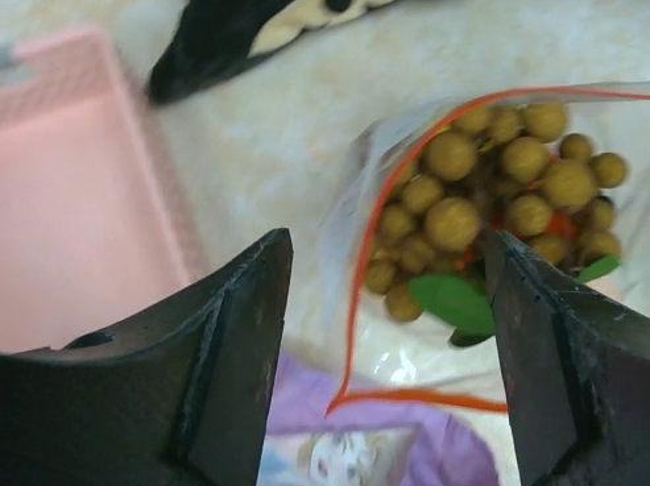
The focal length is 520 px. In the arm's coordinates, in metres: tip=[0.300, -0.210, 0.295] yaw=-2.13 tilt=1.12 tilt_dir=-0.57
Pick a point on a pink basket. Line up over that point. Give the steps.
Pink basket: pixel (50, 204)
Where the gripper would land: (390, 275)
Error right in the image ~ -0.278 m
Error up in the image ~ 0.063 m
Image right, in the arm's axes = (cos(yaw), sin(yaw)) = (cos(-2.13), sin(-2.13)) = (-0.531, -0.848)
Image up, in the arm's axes = (-sin(yaw), cos(yaw)) = (0.848, -0.531)
Move = error right * image right + error up * image up = -0.278 * (-0.531, -0.848) + 0.063 * (0.848, -0.531) = (0.201, 0.202) m
Goal = tip + move = (0.300, -0.210) + (0.201, 0.202) = (0.501, -0.008) m
Length of the move = sqrt(0.201**2 + 0.202**2) = 0.285 m
Lined up before moving (within 0.02 m)? 0.285 >= 0.02, so no
